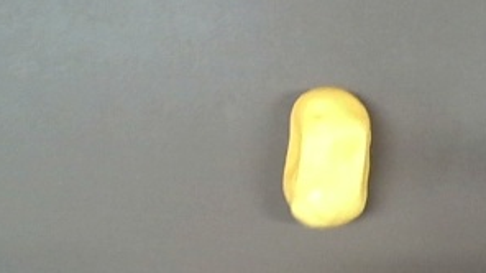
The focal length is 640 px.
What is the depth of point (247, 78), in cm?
43.4
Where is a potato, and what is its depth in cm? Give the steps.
Pixel: (334, 158)
Edge pixels: (324, 228), (330, 85)
Size in the image = sqrt((330 - 324)^2 + (228 - 85)^2) = 143 px
True size: about 9.2 cm
Distance = focal length * true size / size in the image = 640 * 9.2 / 143 = 41.2 cm
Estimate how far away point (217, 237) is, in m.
0.459
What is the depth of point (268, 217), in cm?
45.6
